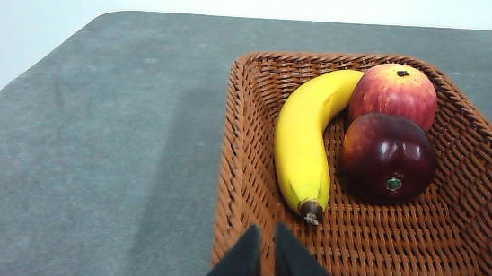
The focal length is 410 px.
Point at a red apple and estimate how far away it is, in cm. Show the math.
Position in the image: (394, 92)
Opposite edges: (355, 88), (437, 101)
Size in pixels = sqrt((437 - 355)^2 + (101 - 88)^2) = 83 px
Actual size ≈ 6.4 cm
Distance = focal length * actual size / size in pixels = 410 * 6.4 / 83 = 31.6 cm
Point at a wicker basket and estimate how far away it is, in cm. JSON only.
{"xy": [242, 192], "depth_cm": 23.7}
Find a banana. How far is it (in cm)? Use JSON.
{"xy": [303, 147], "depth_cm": 28.3}
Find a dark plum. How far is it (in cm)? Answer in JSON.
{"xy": [389, 158], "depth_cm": 26.7}
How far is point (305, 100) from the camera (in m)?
0.333
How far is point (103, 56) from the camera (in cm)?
52.1
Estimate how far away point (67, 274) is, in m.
0.242
